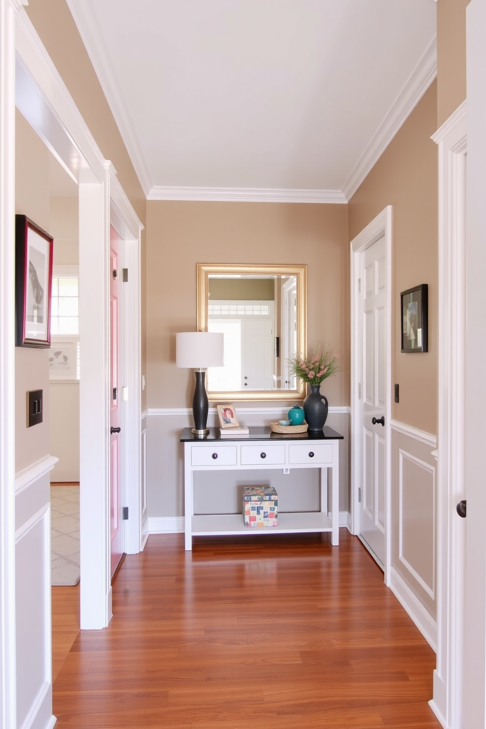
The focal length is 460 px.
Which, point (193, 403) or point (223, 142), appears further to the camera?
point (193, 403)

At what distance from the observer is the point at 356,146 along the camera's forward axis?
290cm

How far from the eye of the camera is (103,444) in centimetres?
222

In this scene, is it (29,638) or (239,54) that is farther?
(239,54)

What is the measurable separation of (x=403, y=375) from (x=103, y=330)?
63.1 inches

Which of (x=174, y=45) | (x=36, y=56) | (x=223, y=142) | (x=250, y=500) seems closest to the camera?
(x=36, y=56)

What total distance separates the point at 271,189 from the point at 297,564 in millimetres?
2731

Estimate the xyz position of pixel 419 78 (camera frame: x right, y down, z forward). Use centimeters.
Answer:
(84, -135, 216)

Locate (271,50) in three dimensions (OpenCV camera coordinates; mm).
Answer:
(123, -1368, 1989)

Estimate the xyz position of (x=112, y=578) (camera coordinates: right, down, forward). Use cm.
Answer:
(-80, 131, 280)

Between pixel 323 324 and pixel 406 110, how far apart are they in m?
1.64

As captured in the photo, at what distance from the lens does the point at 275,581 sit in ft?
9.13

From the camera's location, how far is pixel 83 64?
1.83 metres

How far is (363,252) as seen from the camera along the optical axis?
3371 mm

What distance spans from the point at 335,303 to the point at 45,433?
262cm

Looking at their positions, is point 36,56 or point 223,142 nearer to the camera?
point 36,56

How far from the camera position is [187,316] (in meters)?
3.59

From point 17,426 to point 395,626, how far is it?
6.76ft

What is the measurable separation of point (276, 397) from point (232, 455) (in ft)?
2.17

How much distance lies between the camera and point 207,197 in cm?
356

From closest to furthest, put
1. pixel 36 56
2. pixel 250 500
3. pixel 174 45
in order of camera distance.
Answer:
pixel 36 56, pixel 174 45, pixel 250 500

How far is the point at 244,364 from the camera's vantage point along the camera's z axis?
363 centimetres

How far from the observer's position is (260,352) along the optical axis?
143 inches
